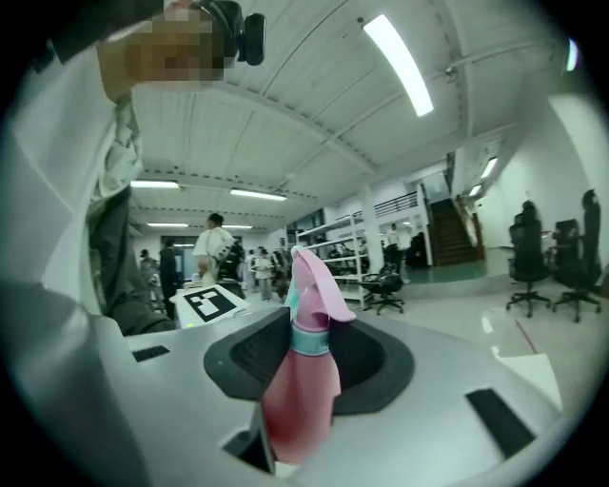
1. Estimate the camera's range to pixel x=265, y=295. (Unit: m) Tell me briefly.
Pixel x=265, y=295 is at a depth of 3.58 m.
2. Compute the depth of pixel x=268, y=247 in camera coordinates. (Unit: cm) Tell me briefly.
From the lens, pixel x=268, y=247 is about 535 cm away.
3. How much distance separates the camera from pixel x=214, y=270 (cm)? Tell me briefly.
Along the camera's viewing axis, pixel x=214, y=270 is 138 cm out.
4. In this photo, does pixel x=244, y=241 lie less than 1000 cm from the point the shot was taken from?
yes
